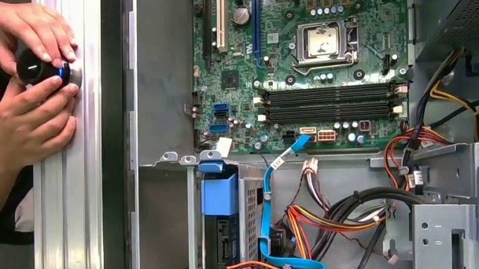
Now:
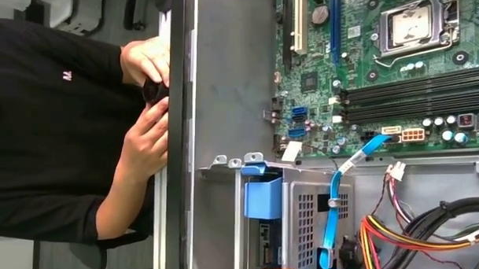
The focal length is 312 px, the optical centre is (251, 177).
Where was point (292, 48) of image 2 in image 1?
[213, 44]
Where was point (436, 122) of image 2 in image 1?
[344, 125]
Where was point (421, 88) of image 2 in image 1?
[332, 96]
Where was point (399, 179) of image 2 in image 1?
[315, 173]
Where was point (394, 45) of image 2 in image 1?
[309, 56]
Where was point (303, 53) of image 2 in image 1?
[224, 51]
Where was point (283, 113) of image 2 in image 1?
[203, 108]
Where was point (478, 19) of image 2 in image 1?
[371, 46]
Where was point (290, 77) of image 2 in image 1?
[210, 72]
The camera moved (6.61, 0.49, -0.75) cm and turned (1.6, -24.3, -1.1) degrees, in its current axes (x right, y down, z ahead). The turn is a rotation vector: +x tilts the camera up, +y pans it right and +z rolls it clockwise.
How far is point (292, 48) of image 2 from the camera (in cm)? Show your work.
Match in image 1: (213, 44)
Lens distortion: small
With the camera's turn undone = (213, 44) rotated by (-1.6, 24.3, 1.1) degrees = (351, 50)
Disparity in x = 351 − 292 = 59 px
Pixels from centre = 351 − 251 = 100 px
Depth = (focal length × move right − pixels from centre × move ahead) ÷ disparity = (312 × 6.61 − 100 × (-0.75)) ÷ 59 = (2062.32 − (-75)) ÷ 59 = 2137.32 ÷ 59 = 36.2 cm
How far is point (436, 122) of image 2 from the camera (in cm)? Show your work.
Match in image 1: (344, 125)
Lens distortion: small
With the camera's turn undone = (344, 125) rotated by (-1.6, 24.3, 1.1) degrees = (522, 125)
Disparity in x = 522 − 436 = 86 px
Pixels from centre = 522 − 251 = 271 px
Depth = (focal length × move right − pixels from centre × move ahead) ÷ disparity = (312 × 6.61 − 271 × (-0.75)) ÷ 86 = (2062.32 − (-203.25)) ÷ 86 = 2265.57 ÷ 86 = 26.3 cm
